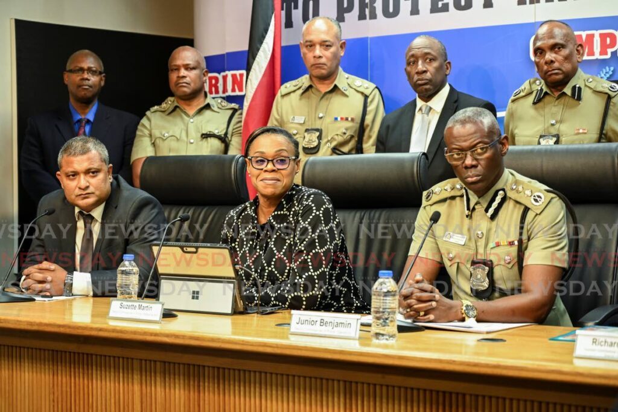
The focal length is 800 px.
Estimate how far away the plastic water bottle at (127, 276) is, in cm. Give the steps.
Edge pixels: (128, 253), (127, 299)
True size parallel to the image plane ≈ 15.9 cm
Size in pixels = √((128 - 127)² + (299 - 253)²) = 46 px
Depth = focal length × true size / size in pixels = 800 × 15.9 / 46 = 276.5 cm
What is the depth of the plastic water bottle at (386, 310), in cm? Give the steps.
Edge pixels: (385, 270), (383, 342)
True size parallel to the image plane ≈ 17.6 cm
Size in pixels = √((385 - 383)² + (342 - 270)²) = 72 px
Depth = focal length × true size / size in pixels = 800 × 17.6 / 72 = 195.6 cm
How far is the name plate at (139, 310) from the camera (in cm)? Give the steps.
Edge pixels: (109, 307), (162, 312)
True size parallel to the image plane ≈ 15.2 cm
Size in pixels = √((162 - 109)² + (312 - 307)²) = 53 px
Depth = focal length × true size / size in pixels = 800 × 15.2 / 53 = 229.4 cm
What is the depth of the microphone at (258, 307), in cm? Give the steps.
Edge pixels: (235, 265), (272, 313)
True size parallel to the image plane ≈ 19.0 cm
Size in pixels = √((272 - 235)² + (313 - 265)²) = 61 px
Depth = focal length × true size / size in pixels = 800 × 19.0 / 61 = 249.2 cm
